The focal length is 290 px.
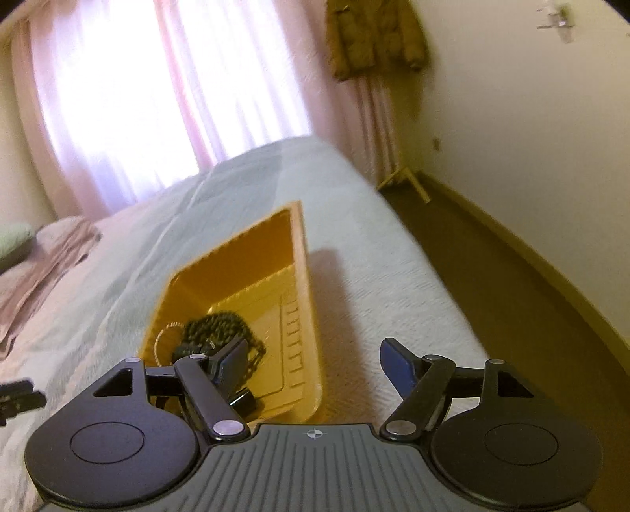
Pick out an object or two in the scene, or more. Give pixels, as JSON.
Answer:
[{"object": "thin pale chain", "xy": [165, 335]}]

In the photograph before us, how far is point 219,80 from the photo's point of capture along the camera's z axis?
142.7 centimetres

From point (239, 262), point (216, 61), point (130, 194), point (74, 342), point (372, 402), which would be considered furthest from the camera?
point (130, 194)

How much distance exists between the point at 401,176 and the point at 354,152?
1.245ft

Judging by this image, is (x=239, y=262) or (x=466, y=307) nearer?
(x=239, y=262)

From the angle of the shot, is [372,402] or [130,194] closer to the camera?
[372,402]

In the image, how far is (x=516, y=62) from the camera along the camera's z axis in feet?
2.251

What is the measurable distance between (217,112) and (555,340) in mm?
2093

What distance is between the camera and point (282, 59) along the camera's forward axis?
142.5 cm

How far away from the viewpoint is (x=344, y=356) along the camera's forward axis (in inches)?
9.57

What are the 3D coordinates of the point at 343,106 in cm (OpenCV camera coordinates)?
(17.3, -106.0, 165.0)

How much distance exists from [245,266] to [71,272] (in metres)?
0.885

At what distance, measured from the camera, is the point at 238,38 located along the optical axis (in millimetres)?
1301

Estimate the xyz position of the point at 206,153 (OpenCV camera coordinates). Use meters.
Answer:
(-0.690, -0.758, 1.661)

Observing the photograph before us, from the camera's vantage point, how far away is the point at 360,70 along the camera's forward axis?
1381 mm

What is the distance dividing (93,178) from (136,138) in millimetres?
467

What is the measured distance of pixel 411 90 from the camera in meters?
1.563

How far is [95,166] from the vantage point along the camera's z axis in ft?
5.102
